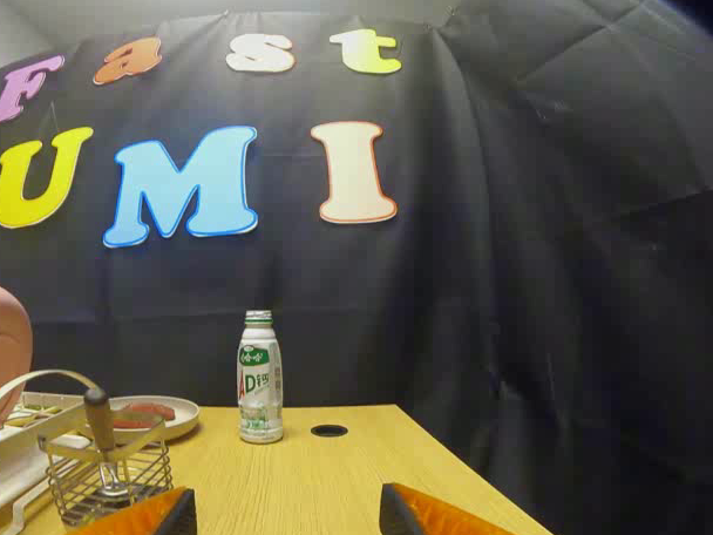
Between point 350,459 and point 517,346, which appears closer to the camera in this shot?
point 350,459

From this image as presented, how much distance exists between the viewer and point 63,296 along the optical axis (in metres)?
0.656

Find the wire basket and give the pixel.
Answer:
(109,480)

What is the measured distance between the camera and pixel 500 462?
69.2 centimetres

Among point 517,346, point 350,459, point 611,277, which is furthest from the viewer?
point 517,346

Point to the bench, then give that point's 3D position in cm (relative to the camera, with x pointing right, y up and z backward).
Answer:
(283,513), at (-5.3, -22.7, -24.7)

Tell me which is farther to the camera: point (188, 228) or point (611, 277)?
point (188, 228)

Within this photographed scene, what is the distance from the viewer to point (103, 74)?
807 millimetres

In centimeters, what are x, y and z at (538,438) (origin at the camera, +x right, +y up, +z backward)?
(36.9, -34.8, -61.5)

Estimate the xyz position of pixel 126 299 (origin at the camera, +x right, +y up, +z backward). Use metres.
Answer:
(-0.464, -0.058, -0.680)

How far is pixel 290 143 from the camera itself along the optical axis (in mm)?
816

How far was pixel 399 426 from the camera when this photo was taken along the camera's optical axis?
21.18 inches

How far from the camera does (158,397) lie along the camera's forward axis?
0.587 m

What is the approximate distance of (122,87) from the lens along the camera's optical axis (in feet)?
2.630

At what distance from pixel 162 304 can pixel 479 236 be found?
2.290 feet

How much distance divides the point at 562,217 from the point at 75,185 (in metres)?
1.035

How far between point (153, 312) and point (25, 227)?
0.449 meters

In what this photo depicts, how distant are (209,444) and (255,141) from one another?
0.706 metres

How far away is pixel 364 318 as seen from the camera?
75.5 cm
